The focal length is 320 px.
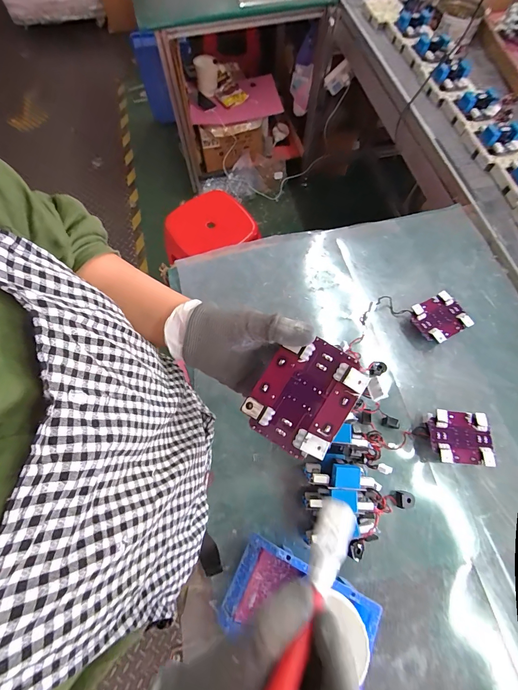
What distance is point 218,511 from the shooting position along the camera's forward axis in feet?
1.67

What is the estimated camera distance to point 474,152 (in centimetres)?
78.1

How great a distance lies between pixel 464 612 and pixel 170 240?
4.003 ft

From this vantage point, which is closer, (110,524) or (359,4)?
(110,524)

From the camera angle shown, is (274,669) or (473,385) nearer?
(274,669)

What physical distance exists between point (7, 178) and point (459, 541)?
688 millimetres

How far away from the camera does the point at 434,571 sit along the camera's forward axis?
18.29 inches

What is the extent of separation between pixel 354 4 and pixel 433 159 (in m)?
0.72

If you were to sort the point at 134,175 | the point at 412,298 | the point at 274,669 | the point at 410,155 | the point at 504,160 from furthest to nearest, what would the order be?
the point at 134,175 → the point at 410,155 → the point at 504,160 → the point at 412,298 → the point at 274,669

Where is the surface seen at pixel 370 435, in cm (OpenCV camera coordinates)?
(17.3, 14.0, 49.1)

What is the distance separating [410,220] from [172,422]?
72.2cm

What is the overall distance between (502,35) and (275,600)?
1.53 m

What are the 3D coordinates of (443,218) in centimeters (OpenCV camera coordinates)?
(43.1, -29.7, 74.2)

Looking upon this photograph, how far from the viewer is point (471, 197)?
2.455ft

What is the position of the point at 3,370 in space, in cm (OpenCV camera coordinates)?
(-12.6, 1.3, 15.6)

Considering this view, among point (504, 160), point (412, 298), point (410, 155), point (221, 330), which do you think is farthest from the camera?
point (410, 155)

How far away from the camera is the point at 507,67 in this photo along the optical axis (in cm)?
87.6

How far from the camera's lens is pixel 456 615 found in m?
0.44

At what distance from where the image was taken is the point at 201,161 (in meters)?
1.64

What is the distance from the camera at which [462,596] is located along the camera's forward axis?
449mm

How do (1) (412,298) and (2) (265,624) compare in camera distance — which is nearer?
(2) (265,624)

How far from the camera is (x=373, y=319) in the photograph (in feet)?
2.05

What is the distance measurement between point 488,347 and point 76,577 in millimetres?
695
